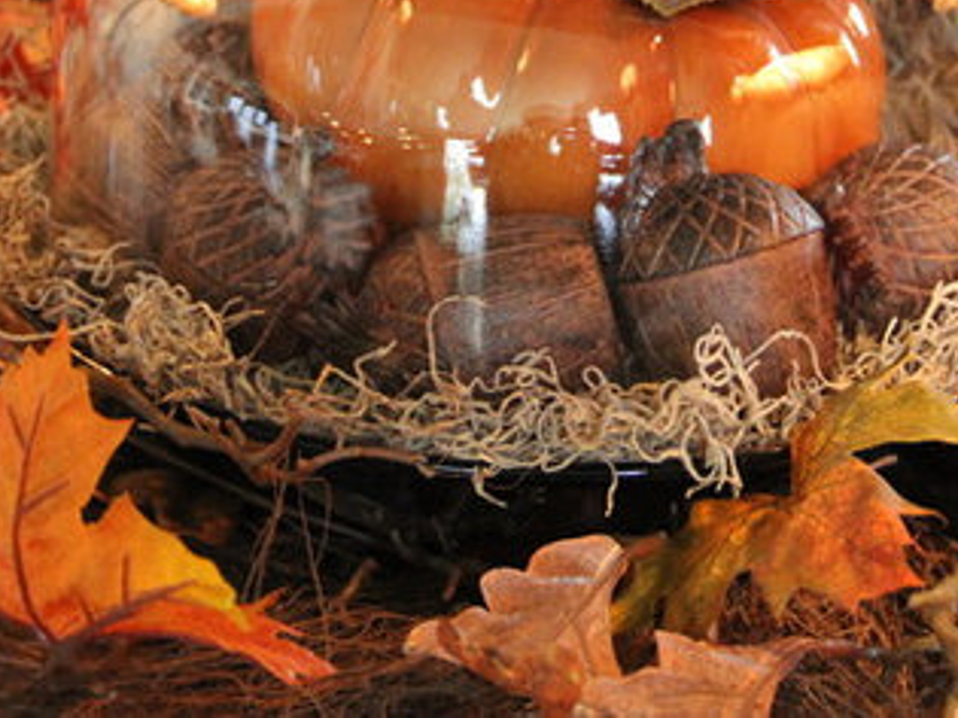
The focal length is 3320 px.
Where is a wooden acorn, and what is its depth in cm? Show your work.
Position in the image: (488, 302)
Edge pixels: (345, 308), (606, 296)
Apparent size = sqrt((606 - 345)^2 + (308 - 296)^2) = 261 px
True size: about 7.2 cm
Depth = focal length * true size / apparent size = 3320 * 7.2 / 261 = 91.6 cm
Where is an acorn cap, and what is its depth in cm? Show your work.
Position in the image: (710, 223)
Edge pixels: (624, 247), (807, 202)
Apparent size = sqrt((807 - 624)^2 + (247 - 202)^2) = 188 px
True size: about 5.1 cm
Depth = focal length * true size / apparent size = 3320 * 5.1 / 188 = 90.1 cm
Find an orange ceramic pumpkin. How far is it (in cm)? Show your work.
Position in the image: (545, 38)
Edge pixels: (253, 1), (880, 68)
Apparent size = sqrt((880 - 253)^2 + (68 - 1)^2) = 631 px
True size: about 17.7 cm
Depth = focal length * true size / apparent size = 3320 * 17.7 / 631 = 93.1 cm
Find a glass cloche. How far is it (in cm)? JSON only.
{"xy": [548, 50], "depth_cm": 91.9}
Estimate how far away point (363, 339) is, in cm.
92.8
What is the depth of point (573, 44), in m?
0.920
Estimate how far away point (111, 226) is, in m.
1.000
